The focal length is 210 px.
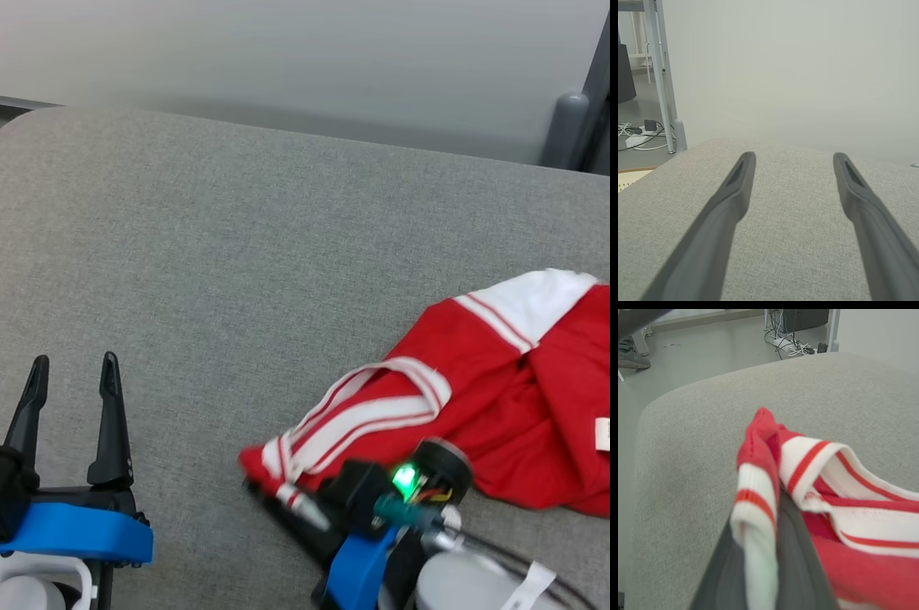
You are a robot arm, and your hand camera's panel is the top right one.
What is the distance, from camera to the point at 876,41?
1.773ft

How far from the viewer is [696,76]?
2.662 feet

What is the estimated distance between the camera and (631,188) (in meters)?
0.362

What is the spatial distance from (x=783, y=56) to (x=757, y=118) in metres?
0.248

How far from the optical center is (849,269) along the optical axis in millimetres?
204

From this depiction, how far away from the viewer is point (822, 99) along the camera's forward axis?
67.0 centimetres

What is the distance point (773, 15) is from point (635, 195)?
1.964 feet

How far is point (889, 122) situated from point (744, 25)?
57.1 cm

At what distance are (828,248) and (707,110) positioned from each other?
0.757 meters

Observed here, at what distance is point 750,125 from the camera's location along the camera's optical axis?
32.24 inches

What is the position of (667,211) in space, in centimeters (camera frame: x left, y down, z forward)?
(13.2, 8.1, 29.4)

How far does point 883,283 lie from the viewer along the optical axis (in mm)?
51

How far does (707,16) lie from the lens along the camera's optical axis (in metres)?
0.694

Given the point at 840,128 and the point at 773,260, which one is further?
the point at 840,128

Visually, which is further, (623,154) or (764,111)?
(623,154)

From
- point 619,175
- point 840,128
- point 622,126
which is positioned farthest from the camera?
point 622,126

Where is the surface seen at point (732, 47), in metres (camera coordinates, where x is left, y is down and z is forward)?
(0.121, -0.351, 0.709)

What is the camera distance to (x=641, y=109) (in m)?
1.758

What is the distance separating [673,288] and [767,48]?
28.22 inches

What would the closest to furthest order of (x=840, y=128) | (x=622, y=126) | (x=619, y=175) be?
(x=840, y=128) → (x=619, y=175) → (x=622, y=126)

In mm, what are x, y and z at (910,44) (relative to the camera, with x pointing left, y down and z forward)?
(-402, -302, 511)

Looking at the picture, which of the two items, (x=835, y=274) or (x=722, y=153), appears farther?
(x=722, y=153)

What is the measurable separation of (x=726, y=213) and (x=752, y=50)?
0.711 meters
